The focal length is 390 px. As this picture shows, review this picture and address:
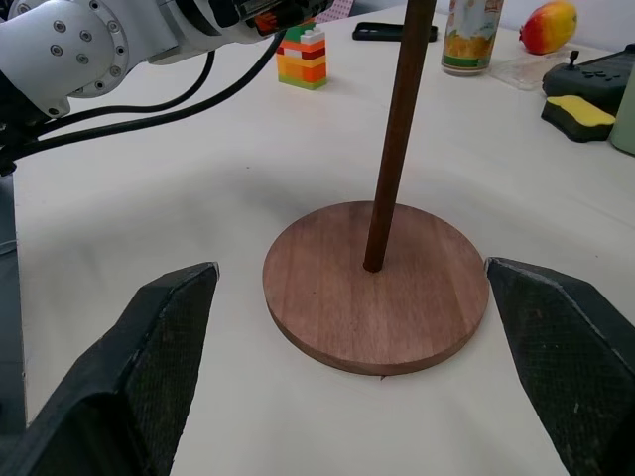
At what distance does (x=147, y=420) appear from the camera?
62 mm

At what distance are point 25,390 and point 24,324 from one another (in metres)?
0.05

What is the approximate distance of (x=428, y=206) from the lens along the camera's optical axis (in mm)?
306

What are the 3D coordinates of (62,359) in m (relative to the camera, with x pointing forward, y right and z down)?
(0.218, -0.140, 0.069)

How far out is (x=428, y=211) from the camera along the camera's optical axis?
0.30 metres

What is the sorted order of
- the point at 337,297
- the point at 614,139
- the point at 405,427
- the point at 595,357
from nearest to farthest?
the point at 595,357, the point at 405,427, the point at 337,297, the point at 614,139

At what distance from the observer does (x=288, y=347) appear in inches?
8.58

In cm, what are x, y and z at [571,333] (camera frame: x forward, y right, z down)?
(6.8, 4.6, 1.7)

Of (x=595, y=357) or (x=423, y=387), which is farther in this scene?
(x=423, y=387)

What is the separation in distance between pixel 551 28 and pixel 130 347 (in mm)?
695

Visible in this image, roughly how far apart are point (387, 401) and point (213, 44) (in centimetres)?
22.1

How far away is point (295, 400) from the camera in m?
0.20

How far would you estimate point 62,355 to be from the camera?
0.722ft

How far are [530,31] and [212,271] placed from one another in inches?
26.20

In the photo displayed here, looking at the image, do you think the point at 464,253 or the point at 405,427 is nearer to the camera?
the point at 405,427

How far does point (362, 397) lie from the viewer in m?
0.20

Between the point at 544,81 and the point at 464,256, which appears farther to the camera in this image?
the point at 544,81

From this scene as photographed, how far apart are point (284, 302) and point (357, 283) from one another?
0.05m

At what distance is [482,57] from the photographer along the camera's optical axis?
51.0 cm

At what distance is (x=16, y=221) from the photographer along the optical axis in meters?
0.31

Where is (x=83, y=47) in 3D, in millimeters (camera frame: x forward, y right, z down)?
(210, -123, -103)

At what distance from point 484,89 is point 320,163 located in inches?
10.81

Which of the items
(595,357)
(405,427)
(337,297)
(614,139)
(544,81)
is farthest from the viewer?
(544,81)
